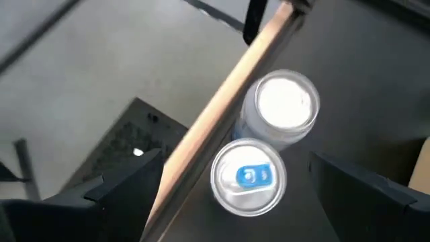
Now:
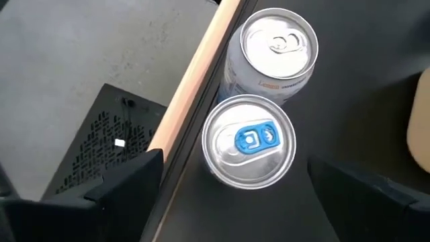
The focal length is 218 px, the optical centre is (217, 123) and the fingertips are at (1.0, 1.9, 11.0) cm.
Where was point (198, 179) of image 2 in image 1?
[202, 201]
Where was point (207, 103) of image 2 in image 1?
[221, 134]
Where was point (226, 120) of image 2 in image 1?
[233, 157]
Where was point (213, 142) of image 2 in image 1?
[220, 174]
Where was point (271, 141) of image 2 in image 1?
[265, 180]
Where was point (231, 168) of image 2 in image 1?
[230, 196]
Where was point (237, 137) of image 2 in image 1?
[239, 172]
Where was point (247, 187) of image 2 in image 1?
[242, 214]
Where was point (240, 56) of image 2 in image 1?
[253, 106]
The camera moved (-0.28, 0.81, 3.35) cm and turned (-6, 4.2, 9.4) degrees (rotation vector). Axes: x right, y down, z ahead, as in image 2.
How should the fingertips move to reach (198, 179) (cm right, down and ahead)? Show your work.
Same point in image 1: (202, 201)
Lens distortion: small
Without the rotation = (202, 201) rotated by (6, -4.2, -9.4) degrees = (197, 179)
Shift in x = 197 - 198 = -1 px, too small to triangulate
Depth ~ 23.7 cm
Right of the camera = (x - centre x) * depth / focal length = (198 - 217) * 23.7 / 218 = -2.1 cm
Down from the camera = (y - centre y) * depth / focal length = (179 - 123) * 23.7 / 218 = 6.1 cm
Offset = (right, down, depth) - fingertips = (-2.1, 6.1, 23.7) - (1.0, 1.9, 11.0) = (-3.1, 4.2, 12.7) cm
Would closing now pinch that exact spot? no
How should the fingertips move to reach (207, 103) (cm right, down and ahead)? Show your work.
Same point in image 1: (221, 134)
Lens distortion: small
Without the rotation = (221, 134) rotated by (6, -4.2, -9.4) degrees = (205, 112)
Shift in y = 112 - 103 = 9 px, too small to triangulate
Depth ~ 24.3 cm
Right of the camera = (x - centre x) * depth / focal length = (207 - 217) * 24.3 / 218 = -1.1 cm
Down from the camera = (y - centre y) * depth / focal length = (103 - 123) * 24.3 / 218 = -2.2 cm
Offset = (right, down, depth) - fingertips = (-1.1, -2.2, 24.3) - (1.0, 1.9, 11.0) = (-2.1, -4.1, 13.3) cm
Would closing now pinch that exact spot? no
